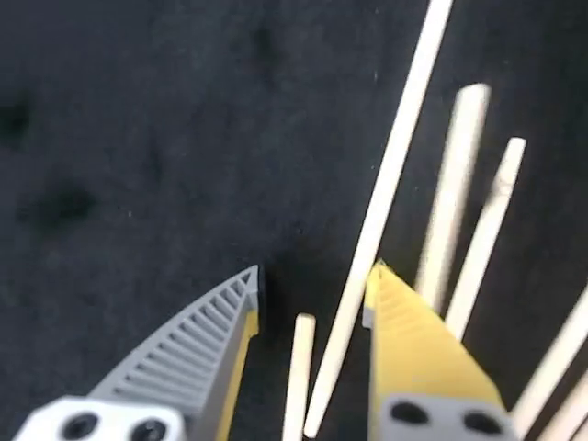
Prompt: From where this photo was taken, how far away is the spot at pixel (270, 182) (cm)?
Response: 14.5 centimetres.

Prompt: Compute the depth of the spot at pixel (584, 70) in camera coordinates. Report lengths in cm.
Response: 12.7 centimetres.

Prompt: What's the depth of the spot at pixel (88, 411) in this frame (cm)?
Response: 7.6 centimetres.

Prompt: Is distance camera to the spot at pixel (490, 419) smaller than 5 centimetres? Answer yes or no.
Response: No.

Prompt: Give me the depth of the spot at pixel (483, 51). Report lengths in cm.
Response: 12.9 centimetres.

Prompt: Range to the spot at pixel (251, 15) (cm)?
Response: 13.7 centimetres.

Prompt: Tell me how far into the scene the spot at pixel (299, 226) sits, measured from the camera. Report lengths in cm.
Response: 14.6 centimetres.

